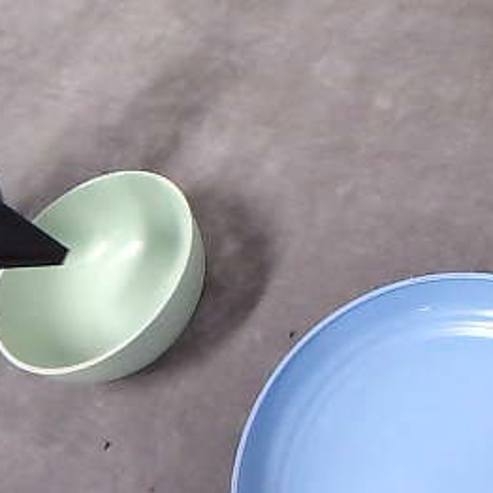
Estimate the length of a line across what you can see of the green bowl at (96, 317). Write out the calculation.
Actual size: about 13.5 cm
Edge pixels: (42, 373), (170, 181)
Size in pixels = sqrt((170 - 42)^2 + (373 - 181)^2) = 231 px
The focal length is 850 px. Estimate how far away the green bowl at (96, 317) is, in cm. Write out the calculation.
Distance = focal length * actual size / size in pixels = 850 * 13.5 / 231 = 49.7 cm
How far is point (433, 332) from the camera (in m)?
0.422
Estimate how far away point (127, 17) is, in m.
0.729
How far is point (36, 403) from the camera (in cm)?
51.5
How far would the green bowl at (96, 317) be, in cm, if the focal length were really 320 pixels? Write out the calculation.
Distance = focal length * actual size / size in pixels = 320 * 13.5 / 231 = 18.7 cm
